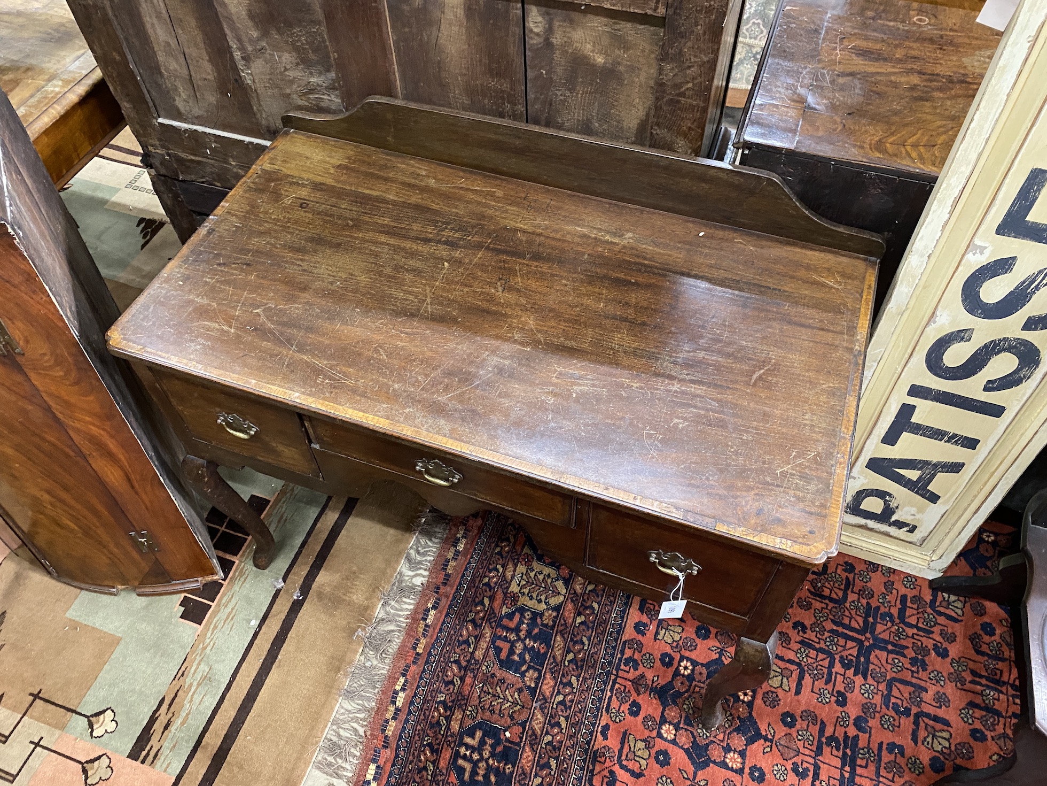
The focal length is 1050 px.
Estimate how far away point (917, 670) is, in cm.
199.6
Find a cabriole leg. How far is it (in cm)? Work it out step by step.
Pixel: (231, 505)
Endpoints: (186, 456), (272, 554)
Size in the image = √((272 - 186)² + (554 - 456)²) = 130 px
Physical size ≈ 23.8 cm
Distance from the camera = focal length · physical size / size in the image = 1050 · 23.8 / 130 = 192.2 cm
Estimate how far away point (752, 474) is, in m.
1.411
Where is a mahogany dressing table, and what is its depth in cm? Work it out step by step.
Pixel: (526, 350)
Endpoints: (176, 261), (851, 429)
Size in the image = √((851 - 176)² + (429 - 261)²) = 696 px
Physical size ≈ 104.5 cm
Distance from the camera = focal length · physical size / size in the image = 1050 · 104.5 / 696 = 157.7 cm
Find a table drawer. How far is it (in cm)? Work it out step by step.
Pixel: (438, 475)
Endpoints: (310, 429), (572, 513)
Size in the image = √((572 - 310)² + (513 - 429)²) = 275 px
Physical size ≈ 40.8 cm
Distance from the camera = focal length · physical size / size in the image = 1050 · 40.8 / 275 = 155.8 cm
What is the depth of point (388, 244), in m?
1.675
